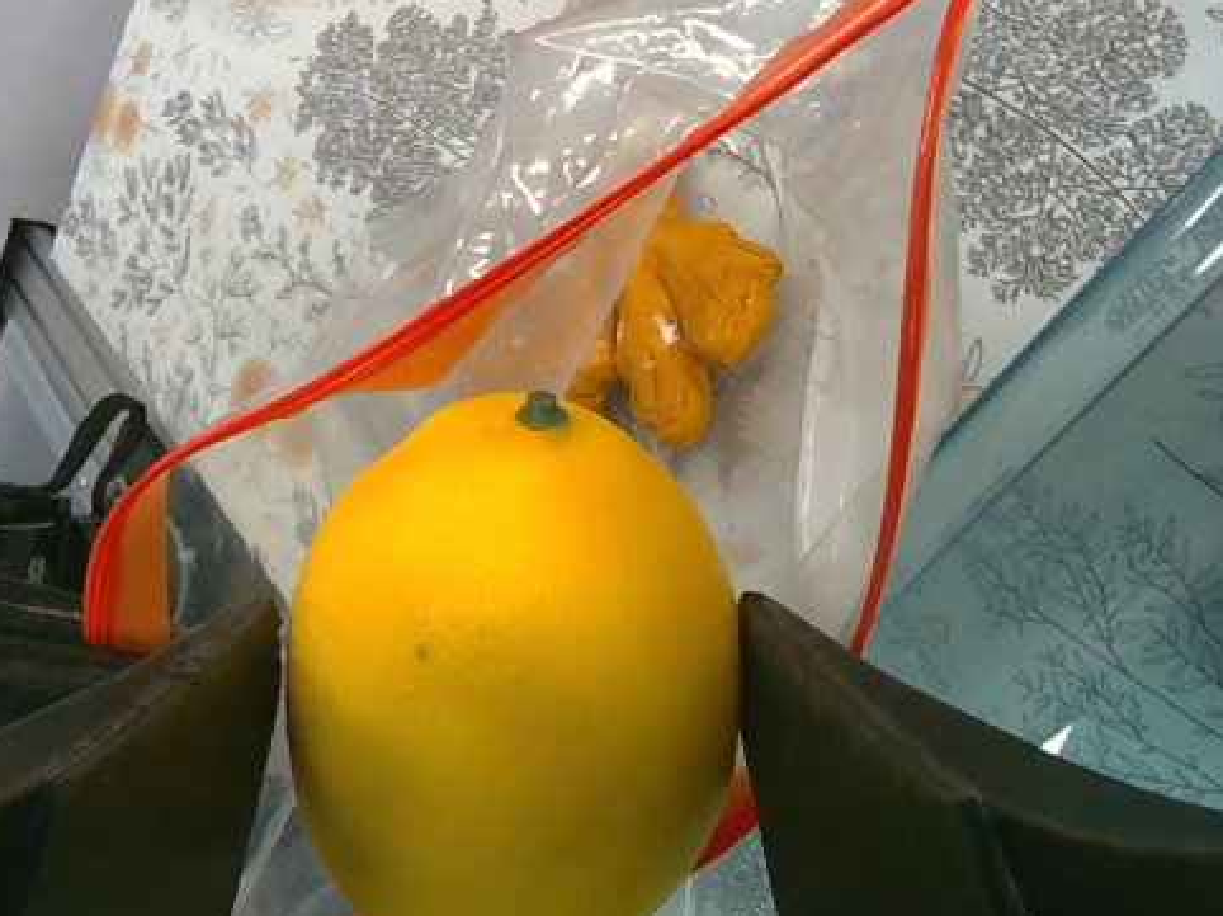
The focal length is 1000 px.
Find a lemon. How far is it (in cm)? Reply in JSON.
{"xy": [518, 633], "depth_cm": 11.8}
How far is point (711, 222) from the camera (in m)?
0.283
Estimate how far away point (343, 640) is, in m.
0.124
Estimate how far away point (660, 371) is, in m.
0.285
